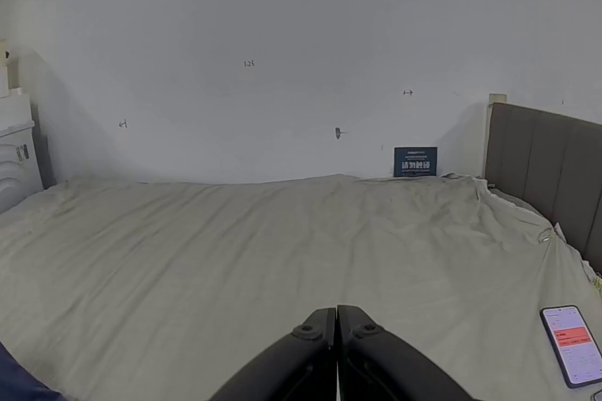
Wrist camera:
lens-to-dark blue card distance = 48.0 inches
